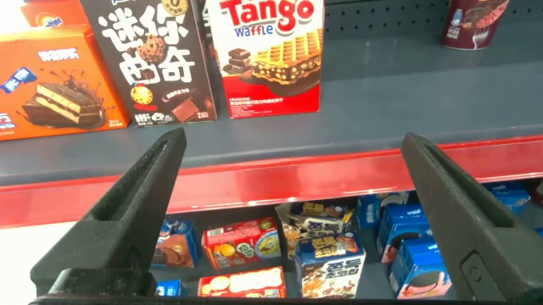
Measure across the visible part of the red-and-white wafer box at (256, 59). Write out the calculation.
True span ≈ 9.8 cm
Edge pixels: (217, 59), (321, 59)
Apparent span = 321 - 217 = 104 px
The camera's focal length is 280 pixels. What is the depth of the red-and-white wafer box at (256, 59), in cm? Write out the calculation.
Distance = focal length * true span / apparent span = 280 * 9.8 / 104 = 26.4 cm
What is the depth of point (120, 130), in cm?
30.3
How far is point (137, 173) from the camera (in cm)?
9.7
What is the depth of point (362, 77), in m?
0.364
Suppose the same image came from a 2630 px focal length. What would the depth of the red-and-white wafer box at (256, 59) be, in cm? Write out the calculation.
Distance = focal length * true span / apparent span = 2630 * 9.8 / 104 = 247.8 cm
